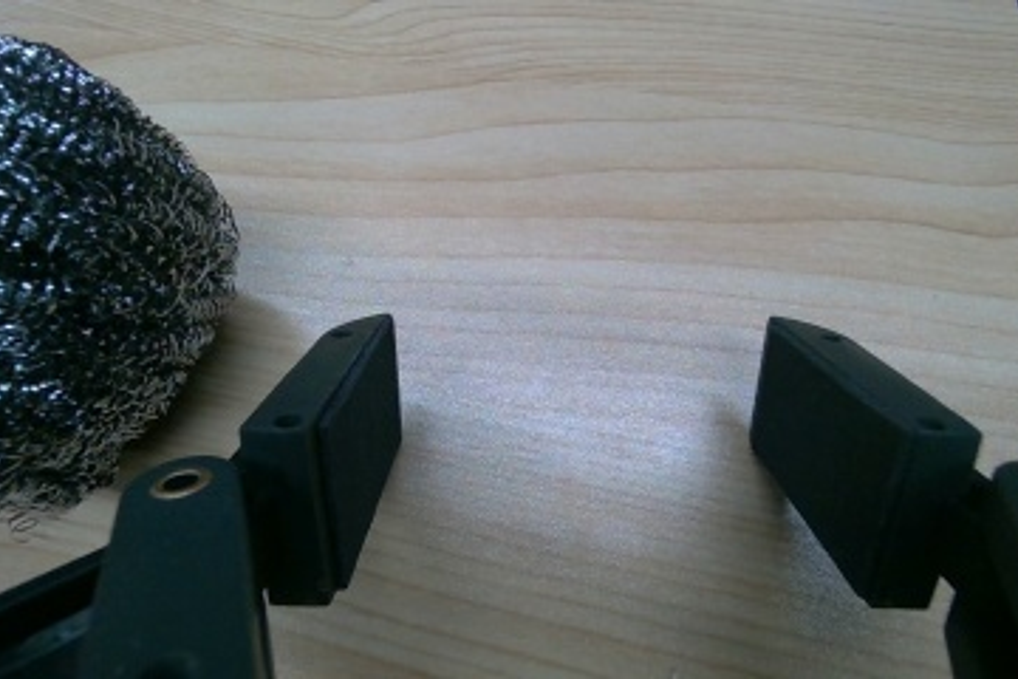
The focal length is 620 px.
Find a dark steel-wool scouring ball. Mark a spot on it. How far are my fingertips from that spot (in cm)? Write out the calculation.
Where the fingertips would meet: at (576, 375), depth ~ 11.2 cm
Dark steel-wool scouring ball: at (86, 233), depth ~ 7.5 cm
Ahead = object depth - fingertip depth = 7.5 - 11.2 = -3.7 cm
Right of the fingertips ~ -6.3 cm
Down from the fingertips ~ -2.0 cm
Distance = sqrt(ahead**2 + right**2 + down**2) = sqrt((-3.7)**2 + (-6.3)**2 + (-2.0)**2) = 7.6 cm
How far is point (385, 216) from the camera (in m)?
0.13
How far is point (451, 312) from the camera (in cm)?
12.0
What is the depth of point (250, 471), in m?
0.06
